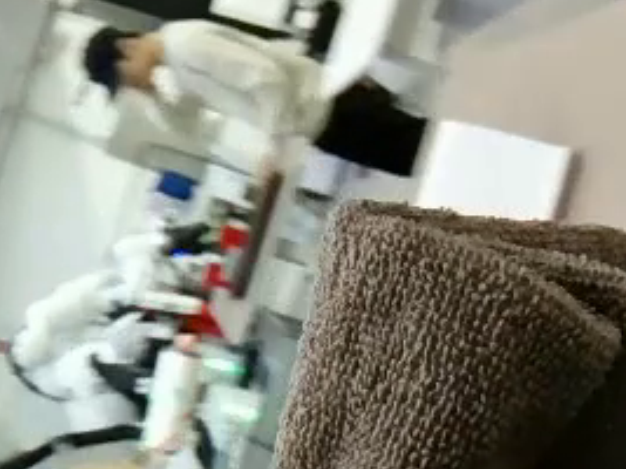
Can you tell how far the spot at pixel (x=148, y=167) is from the camera? 5912 millimeters
Tell me the distance between the camera and the spot at pixel (x=15, y=52). 5290 millimeters
camera to the spot at pixel (x=474, y=284) distance pls 115 millimeters
Determine whether the spot at pixel (x=305, y=10) is positioned at a distance of less than 9000 millimeters from the camera. Return a boolean. True
Tell me how far into the scene the spot at pixel (x=395, y=432) sits, measured from the camera. 117 millimeters
What's the camera's distance to the spot at pixel (x=606, y=87)? 649 millimeters
